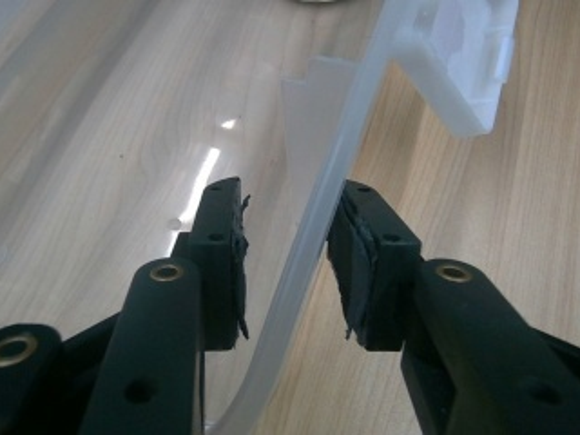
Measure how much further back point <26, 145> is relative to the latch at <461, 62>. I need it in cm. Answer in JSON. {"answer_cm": 7.4}
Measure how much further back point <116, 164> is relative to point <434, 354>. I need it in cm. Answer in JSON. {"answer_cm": 12.9}
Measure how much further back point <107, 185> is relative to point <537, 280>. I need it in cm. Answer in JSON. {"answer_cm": 2.6}
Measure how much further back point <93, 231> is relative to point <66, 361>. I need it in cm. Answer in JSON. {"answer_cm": 12.5}
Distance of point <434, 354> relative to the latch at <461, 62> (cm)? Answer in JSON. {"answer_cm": 10.2}
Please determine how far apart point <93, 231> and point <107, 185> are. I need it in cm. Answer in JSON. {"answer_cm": 2.5}
